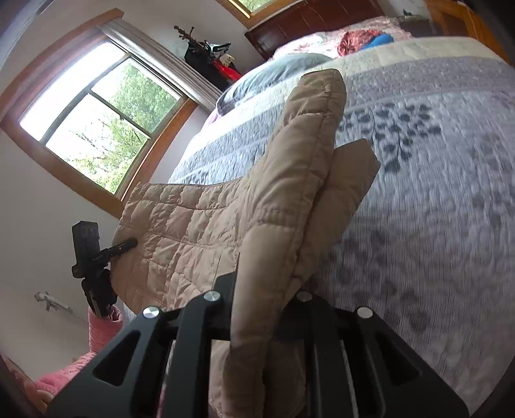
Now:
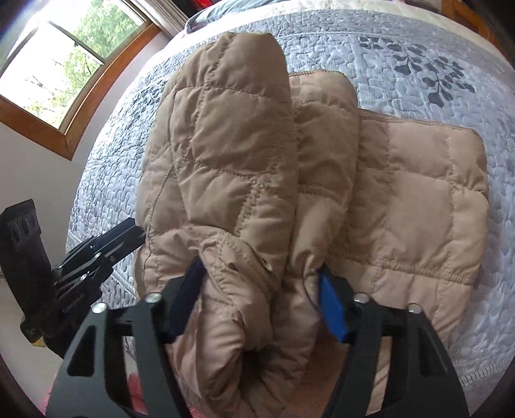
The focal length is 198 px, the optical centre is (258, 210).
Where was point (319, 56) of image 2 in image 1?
hidden
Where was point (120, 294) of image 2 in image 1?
hidden
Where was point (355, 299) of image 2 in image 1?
on the gripper
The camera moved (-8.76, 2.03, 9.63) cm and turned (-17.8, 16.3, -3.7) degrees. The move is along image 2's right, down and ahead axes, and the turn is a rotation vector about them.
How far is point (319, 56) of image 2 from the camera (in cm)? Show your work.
In image 1: hidden, so can't triangulate
Depth by eye ≈ 21.8 cm
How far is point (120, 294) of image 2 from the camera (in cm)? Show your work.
In image 1: hidden, so can't triangulate
Depth by eye ≈ 25.9 cm
